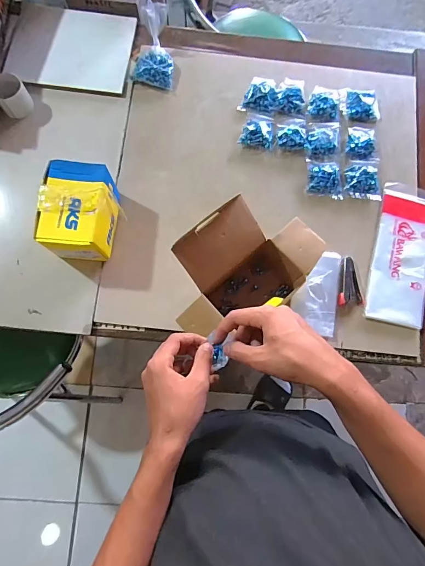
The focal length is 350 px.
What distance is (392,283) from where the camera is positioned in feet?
2.178

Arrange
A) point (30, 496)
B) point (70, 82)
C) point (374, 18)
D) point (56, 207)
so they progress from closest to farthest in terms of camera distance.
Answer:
1. point (56, 207)
2. point (70, 82)
3. point (30, 496)
4. point (374, 18)

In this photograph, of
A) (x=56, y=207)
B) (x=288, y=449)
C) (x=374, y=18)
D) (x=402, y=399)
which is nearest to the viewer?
(x=288, y=449)

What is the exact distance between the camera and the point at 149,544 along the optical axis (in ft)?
1.109

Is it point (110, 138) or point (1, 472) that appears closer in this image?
point (110, 138)

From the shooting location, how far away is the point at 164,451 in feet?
1.218

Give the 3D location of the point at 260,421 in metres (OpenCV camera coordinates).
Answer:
(0.066, 0.192, 0.484)

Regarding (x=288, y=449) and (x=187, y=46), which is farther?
(x=187, y=46)

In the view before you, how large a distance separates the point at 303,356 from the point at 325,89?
627 mm

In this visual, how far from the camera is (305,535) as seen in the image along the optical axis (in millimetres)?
266

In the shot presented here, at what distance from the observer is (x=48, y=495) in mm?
1607

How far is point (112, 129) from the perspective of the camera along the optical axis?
71.5 cm

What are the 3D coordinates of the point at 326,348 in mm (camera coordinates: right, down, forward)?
(122, 71, 375)

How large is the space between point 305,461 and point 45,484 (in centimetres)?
169.1

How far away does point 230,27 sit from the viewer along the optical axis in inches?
44.43

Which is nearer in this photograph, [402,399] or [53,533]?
[402,399]

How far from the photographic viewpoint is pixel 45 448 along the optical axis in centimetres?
164.3

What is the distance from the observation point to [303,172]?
2.311 feet

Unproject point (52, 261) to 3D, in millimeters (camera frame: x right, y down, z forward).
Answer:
(-295, -39, 646)

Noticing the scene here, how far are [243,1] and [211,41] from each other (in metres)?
1.606

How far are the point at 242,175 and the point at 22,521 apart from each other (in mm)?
1687

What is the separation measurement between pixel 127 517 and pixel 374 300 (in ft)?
1.745

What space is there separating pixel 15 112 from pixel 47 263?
12.55 inches
